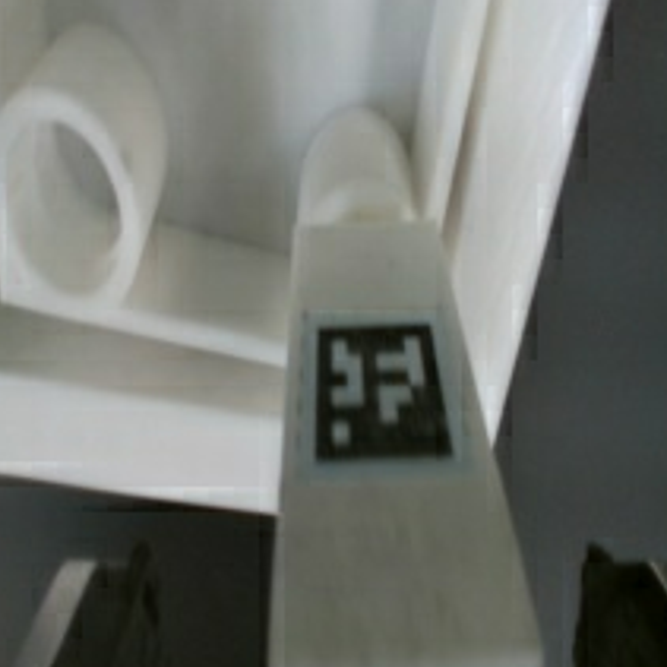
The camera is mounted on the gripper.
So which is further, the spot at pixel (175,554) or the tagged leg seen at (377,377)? spot at pixel (175,554)
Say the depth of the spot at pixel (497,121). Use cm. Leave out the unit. 10.8
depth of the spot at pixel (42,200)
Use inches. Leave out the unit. 5.2
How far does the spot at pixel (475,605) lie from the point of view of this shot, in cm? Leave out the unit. 6.2
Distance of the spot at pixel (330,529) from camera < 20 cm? Yes.
